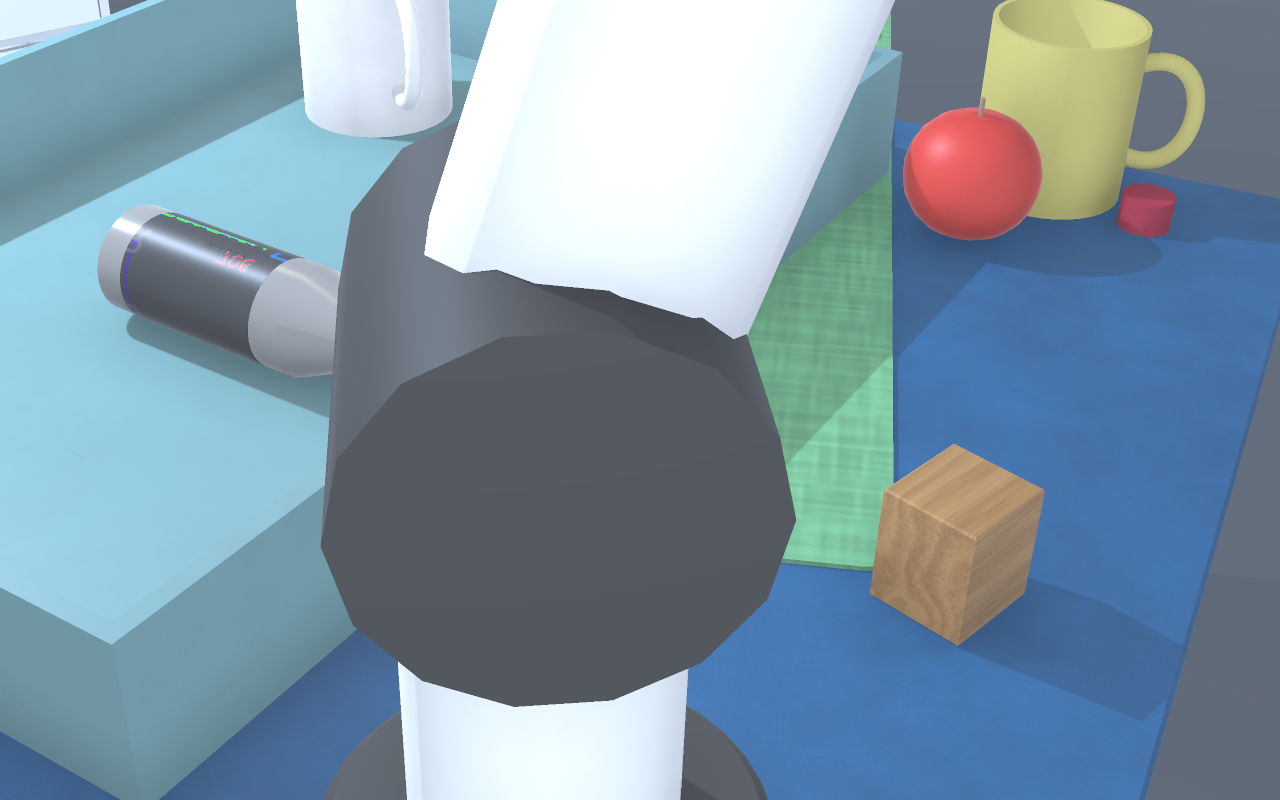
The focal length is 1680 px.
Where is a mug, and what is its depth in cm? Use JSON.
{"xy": [375, 65], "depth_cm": 98.6}
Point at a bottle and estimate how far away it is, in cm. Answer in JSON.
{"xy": [222, 289], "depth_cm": 76.9}
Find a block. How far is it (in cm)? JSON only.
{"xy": [955, 542], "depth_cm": 63.1}
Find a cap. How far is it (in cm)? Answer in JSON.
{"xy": [1146, 210], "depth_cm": 93.5}
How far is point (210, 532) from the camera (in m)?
0.689
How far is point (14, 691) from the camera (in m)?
0.576
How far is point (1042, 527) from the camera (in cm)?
71.7
